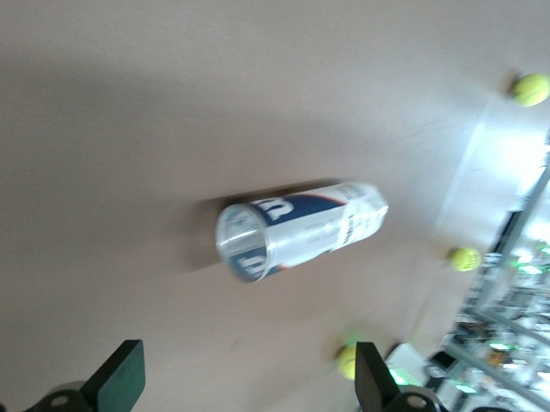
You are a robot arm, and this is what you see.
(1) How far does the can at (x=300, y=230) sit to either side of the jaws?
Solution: 3.7 centimetres to the right
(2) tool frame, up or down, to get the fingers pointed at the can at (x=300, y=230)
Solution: up
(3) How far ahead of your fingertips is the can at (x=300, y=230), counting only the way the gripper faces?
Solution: about 18.3 centimetres
